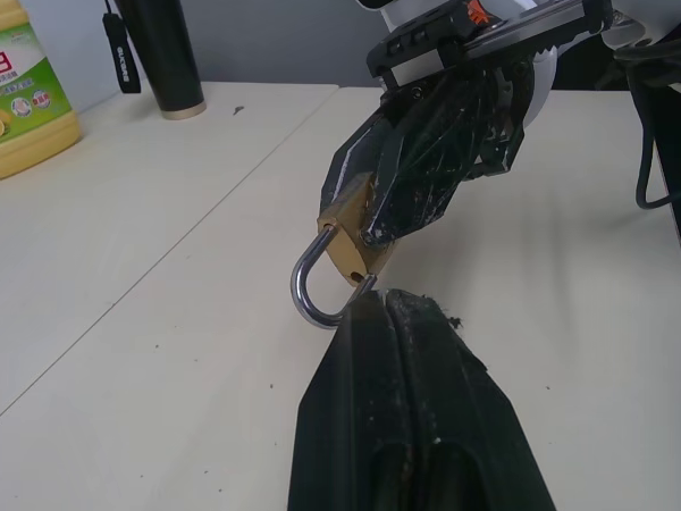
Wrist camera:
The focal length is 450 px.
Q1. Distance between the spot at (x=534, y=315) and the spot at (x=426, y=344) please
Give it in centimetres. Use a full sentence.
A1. In the real scene, the spot at (x=534, y=315) and the spot at (x=426, y=344) are separated by 23.5 cm, point to point.

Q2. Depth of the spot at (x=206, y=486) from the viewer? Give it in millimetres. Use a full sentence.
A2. The range from the camera to the spot at (x=206, y=486) is 222 mm.

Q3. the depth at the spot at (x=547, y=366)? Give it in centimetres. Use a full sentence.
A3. Looking through the camera, the spot at (x=547, y=366) is about 24.9 cm away.

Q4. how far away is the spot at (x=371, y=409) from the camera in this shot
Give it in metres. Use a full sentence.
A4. The spot at (x=371, y=409) sits 0.060 m from the camera.

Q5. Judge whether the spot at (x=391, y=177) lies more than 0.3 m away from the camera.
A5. no

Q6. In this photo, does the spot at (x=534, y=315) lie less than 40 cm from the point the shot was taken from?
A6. yes

